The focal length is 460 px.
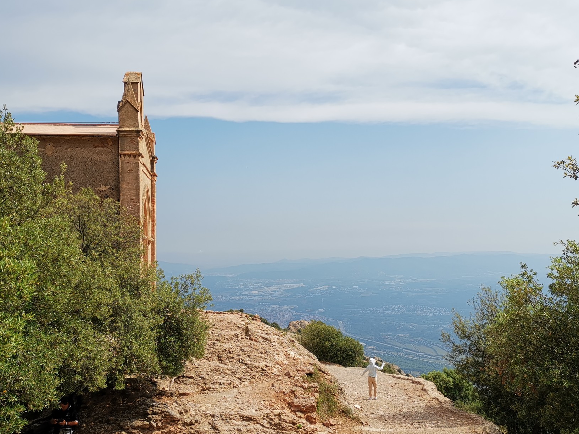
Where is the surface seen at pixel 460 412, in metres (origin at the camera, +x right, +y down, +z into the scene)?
(7.57, 8.72, 20.43)

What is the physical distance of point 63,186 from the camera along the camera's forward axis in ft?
42.7

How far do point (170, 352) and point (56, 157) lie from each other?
11336 millimetres

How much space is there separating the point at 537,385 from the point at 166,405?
10214 millimetres

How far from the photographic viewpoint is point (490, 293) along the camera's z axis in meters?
25.3

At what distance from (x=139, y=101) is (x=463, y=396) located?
26.5 meters

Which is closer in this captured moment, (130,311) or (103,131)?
(130,311)

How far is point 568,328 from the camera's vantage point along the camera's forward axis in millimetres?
11401

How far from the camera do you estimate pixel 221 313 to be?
2215cm

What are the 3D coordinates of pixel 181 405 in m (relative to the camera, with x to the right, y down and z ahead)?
(-3.29, 5.77, 13.81)

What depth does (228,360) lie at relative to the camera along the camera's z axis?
56.7 feet

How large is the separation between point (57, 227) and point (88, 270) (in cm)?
128

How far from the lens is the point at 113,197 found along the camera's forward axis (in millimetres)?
20167

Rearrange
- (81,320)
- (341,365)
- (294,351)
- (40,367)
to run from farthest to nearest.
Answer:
(341,365) → (294,351) → (81,320) → (40,367)

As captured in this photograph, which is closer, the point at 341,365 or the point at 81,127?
the point at 81,127

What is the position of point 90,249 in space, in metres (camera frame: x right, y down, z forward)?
(-6.47, 1.05, 14.78)

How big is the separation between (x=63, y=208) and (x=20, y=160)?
207 centimetres

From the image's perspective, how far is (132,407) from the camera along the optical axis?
13.7 meters

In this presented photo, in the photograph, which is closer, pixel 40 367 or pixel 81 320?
pixel 40 367

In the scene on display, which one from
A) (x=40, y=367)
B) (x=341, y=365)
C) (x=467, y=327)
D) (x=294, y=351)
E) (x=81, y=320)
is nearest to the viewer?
(x=40, y=367)

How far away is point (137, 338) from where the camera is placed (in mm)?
12492

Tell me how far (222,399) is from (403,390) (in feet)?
47.3

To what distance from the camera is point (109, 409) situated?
1380cm
